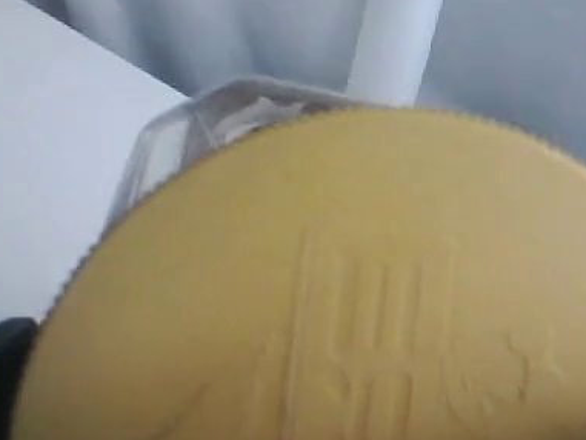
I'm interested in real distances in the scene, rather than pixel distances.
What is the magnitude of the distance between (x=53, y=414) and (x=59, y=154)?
0.647 metres

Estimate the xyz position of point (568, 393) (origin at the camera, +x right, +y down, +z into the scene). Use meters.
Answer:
(0.029, 0.018, 0.078)

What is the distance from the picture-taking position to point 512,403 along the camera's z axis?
7.8 cm

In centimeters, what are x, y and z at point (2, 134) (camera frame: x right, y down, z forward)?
(-26.1, -7.8, 70.8)

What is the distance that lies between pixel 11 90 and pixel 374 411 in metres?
0.737

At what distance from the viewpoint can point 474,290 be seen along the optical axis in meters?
0.078

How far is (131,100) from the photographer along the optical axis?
74.5 cm

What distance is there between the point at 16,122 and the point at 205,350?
2.271 feet

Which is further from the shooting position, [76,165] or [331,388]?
[76,165]

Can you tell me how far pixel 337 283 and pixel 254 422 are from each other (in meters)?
0.016

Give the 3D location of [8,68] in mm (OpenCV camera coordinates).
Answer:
(-277, -149, 765)

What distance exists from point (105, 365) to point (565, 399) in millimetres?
48

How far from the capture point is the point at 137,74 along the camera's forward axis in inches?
30.30

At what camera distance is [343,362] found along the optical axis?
3.08 inches

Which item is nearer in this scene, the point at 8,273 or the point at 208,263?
the point at 208,263

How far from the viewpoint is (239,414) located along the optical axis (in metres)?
0.079

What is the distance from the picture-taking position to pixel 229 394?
7.9 centimetres

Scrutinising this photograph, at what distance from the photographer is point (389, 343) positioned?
0.078 metres

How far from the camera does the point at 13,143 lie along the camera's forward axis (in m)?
0.701

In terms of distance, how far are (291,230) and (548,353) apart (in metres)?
0.030

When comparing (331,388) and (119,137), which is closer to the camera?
(331,388)
